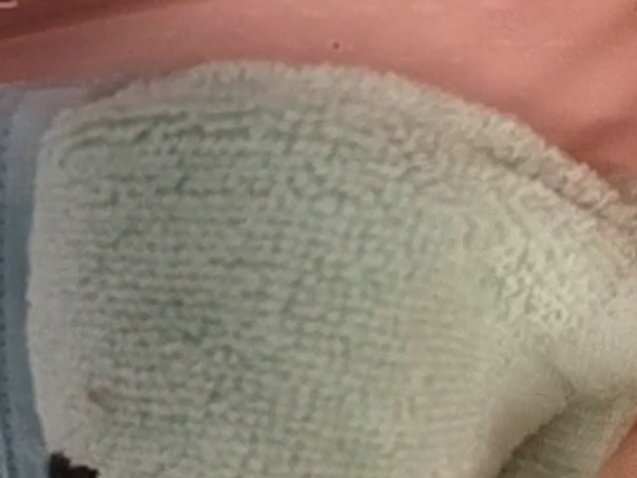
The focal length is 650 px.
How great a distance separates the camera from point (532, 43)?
0.11 m

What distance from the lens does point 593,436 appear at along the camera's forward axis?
0.260 ft

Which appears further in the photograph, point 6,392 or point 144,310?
point 6,392

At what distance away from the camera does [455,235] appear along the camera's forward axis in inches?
2.59

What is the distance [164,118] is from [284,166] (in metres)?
0.01

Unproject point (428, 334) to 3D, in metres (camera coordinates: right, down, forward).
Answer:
(0.011, 0.010, 0.065)

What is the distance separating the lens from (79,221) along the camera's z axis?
6.9 centimetres

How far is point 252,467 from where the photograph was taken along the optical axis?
6.2 centimetres

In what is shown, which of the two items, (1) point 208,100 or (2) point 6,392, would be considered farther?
(2) point 6,392

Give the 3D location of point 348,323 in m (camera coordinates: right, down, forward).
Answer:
(0.003, 0.008, 0.064)

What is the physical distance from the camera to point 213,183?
0.212ft

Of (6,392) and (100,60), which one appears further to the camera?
(100,60)

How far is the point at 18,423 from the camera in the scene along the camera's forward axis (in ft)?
0.31

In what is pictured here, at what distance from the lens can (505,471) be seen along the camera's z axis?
0.08 meters

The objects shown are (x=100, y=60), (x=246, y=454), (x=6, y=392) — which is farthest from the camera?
(x=100, y=60)

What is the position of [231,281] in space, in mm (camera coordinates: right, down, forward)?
(-9, 4, 64)

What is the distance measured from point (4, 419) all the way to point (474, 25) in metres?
0.11

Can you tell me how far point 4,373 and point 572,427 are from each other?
0.282ft

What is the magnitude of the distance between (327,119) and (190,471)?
38 millimetres

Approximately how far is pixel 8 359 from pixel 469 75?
0.311 feet

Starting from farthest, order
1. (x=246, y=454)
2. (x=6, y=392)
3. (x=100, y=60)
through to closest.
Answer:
(x=100, y=60)
(x=6, y=392)
(x=246, y=454)

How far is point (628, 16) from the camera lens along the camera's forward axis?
10.4cm

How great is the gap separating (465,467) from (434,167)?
32 mm
